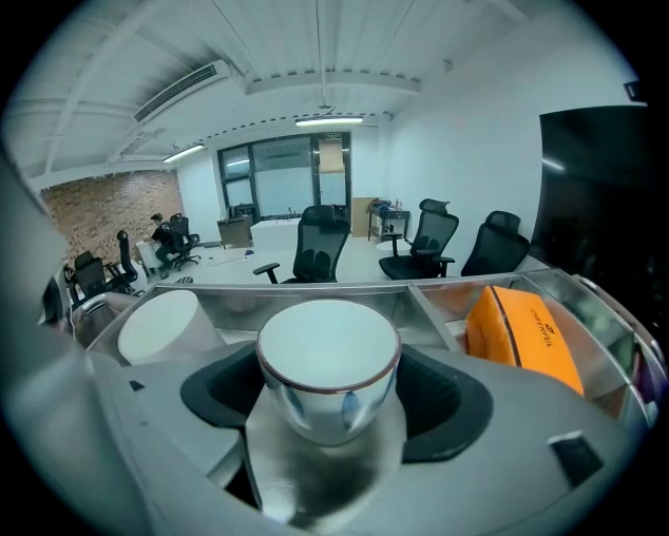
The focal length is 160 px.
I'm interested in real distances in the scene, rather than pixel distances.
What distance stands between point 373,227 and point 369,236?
212 millimetres

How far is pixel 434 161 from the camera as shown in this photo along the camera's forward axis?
161.7cm

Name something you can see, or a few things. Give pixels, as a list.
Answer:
- metal cart (225,298)
- plain white mug (157,328)
- orange packet (522,336)

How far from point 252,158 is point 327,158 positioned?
1.789 metres

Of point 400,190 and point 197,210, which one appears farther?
point 197,210

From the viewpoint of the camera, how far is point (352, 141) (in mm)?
2947

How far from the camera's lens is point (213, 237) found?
3.433m

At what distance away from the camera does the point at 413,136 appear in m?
1.981

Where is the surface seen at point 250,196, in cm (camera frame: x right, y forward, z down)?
(-205.6, 347.3, -175.7)

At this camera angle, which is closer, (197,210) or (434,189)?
(434,189)

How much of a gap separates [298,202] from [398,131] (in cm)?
263.4

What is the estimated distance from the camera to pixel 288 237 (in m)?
3.103

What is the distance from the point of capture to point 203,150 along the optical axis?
2.594 m

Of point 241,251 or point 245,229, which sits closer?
point 241,251

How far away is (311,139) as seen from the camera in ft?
9.997

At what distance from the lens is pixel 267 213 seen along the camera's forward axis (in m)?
3.675

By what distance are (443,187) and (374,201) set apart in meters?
1.723

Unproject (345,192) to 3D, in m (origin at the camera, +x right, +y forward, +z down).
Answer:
(0.262, 3.539, -1.770)
